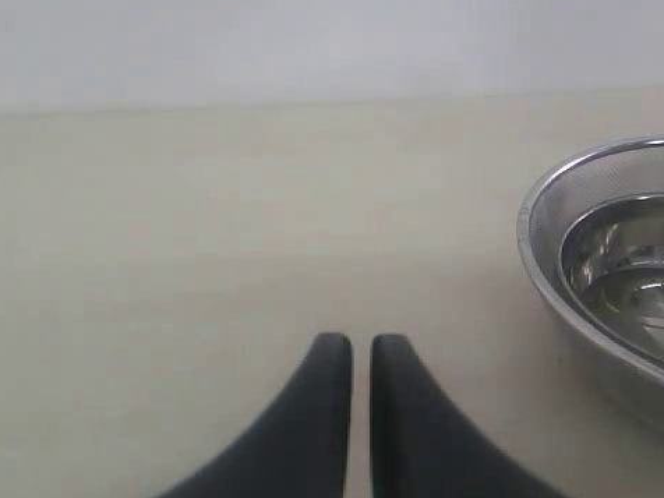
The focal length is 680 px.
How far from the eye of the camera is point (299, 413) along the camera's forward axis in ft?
0.287

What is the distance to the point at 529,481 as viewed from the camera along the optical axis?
0.236 feet

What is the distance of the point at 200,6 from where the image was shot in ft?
2.029

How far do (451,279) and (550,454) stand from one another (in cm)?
13.7

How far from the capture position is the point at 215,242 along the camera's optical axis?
0.482 metres

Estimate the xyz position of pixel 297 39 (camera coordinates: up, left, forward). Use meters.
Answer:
(0.195, 0.032, 0.636)

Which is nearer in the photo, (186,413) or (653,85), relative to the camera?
(186,413)

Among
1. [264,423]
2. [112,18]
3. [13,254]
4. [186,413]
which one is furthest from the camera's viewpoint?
[112,18]

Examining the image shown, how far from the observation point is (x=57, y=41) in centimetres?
64.3

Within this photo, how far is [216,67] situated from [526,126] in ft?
0.968

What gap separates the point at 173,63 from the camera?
2.145 feet

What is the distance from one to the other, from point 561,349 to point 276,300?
0.169 m

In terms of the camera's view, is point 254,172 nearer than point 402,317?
No

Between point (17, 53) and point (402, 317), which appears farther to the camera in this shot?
point (17, 53)

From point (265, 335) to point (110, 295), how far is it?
110 mm

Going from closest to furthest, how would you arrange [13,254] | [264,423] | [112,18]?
[264,423] < [13,254] < [112,18]

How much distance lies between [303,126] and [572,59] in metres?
0.263

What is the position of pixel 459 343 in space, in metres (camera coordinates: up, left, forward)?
(-0.053, -0.071, 0.381)

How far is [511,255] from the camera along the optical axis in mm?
445

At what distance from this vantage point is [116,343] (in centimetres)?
40.2

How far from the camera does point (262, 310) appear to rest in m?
0.417

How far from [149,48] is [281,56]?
0.121 m

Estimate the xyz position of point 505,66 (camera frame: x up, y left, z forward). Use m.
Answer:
(0.175, -0.166, 0.644)
